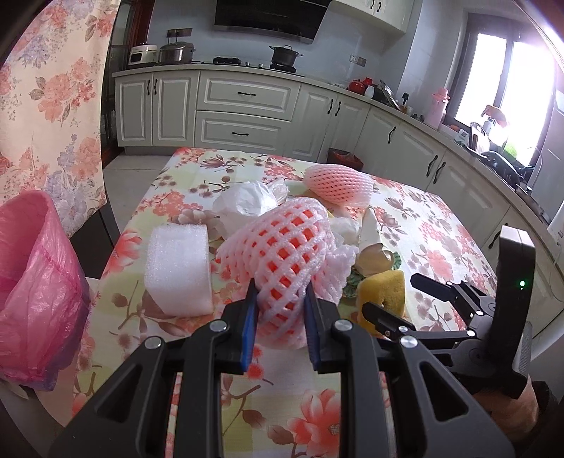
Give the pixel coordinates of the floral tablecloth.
[441, 247]
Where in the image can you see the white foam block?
[178, 268]
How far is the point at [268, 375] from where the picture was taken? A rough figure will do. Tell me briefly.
It's about 17cm away.
